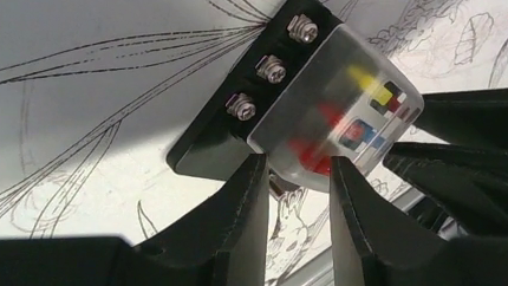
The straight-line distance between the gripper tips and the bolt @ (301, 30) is 1.7 inches.
